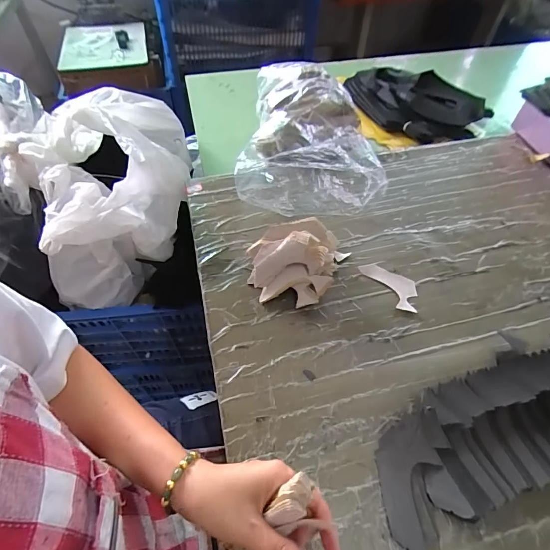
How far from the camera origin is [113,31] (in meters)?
1.519

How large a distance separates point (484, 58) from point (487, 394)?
3.998 feet

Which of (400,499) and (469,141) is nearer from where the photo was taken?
(400,499)

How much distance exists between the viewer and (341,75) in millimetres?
965

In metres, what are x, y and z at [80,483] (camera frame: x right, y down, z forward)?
(-0.124, 0.133, 0.226)

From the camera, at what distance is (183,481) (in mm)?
287

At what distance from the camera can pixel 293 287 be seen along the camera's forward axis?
0.482 metres

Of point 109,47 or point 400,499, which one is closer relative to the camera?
point 400,499

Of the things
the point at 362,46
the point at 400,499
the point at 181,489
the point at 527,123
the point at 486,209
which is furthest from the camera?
the point at 362,46

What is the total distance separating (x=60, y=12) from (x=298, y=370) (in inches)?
78.73

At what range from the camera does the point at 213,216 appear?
0.574m

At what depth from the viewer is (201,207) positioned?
582 mm

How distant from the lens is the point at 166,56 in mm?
1413

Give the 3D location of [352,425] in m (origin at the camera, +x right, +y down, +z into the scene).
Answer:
(0.087, 0.169, 0.398)

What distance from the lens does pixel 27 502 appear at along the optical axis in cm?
18.4

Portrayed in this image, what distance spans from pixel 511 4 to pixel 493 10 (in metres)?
0.072

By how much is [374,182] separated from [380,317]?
0.245 metres

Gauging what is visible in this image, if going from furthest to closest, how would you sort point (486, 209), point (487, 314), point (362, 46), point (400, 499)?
point (362, 46), point (486, 209), point (487, 314), point (400, 499)

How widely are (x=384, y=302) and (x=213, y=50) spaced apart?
1.418 metres

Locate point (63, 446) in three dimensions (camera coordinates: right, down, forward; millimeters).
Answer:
(-134, 109, 225)

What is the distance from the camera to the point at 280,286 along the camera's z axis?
0.479m

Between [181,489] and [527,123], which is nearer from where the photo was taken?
[181,489]

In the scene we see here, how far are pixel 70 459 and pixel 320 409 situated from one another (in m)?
0.260
